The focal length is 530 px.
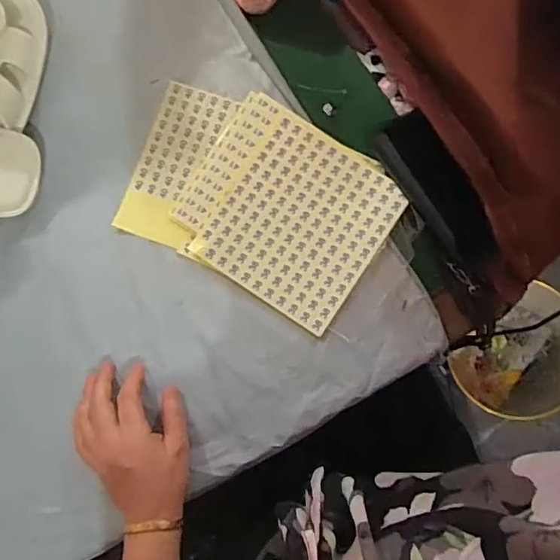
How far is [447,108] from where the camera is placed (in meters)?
0.474

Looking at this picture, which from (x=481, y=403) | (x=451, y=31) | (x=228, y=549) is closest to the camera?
(x=451, y=31)

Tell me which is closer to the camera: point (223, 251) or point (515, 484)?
point (515, 484)

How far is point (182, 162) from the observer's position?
0.553m

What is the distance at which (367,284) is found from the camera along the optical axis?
51.5cm

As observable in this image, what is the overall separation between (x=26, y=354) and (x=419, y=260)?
1.303 feet

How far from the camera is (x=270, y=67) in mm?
563

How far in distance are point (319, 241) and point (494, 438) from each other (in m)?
0.785

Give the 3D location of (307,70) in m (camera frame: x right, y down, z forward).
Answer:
(0.029, -0.222, 0.561)

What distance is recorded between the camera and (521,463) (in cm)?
36.3

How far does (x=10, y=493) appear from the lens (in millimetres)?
520

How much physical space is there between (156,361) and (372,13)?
39.5 centimetres

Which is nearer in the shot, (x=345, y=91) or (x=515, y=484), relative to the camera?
(x=515, y=484)

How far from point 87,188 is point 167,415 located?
24.6cm

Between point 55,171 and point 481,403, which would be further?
point 481,403

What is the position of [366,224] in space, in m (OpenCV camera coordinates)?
(0.085, -0.054, 0.522)

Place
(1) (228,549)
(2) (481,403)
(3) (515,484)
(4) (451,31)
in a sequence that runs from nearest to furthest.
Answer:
(3) (515,484)
(4) (451,31)
(1) (228,549)
(2) (481,403)

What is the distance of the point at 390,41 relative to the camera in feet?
1.641

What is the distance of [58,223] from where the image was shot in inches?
21.34

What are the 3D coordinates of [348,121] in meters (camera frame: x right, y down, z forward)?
(0.071, -0.164, 0.548)

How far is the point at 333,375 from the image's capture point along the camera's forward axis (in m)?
0.508

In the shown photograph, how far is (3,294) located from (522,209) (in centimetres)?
50.2

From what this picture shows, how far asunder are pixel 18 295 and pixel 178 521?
0.899 feet
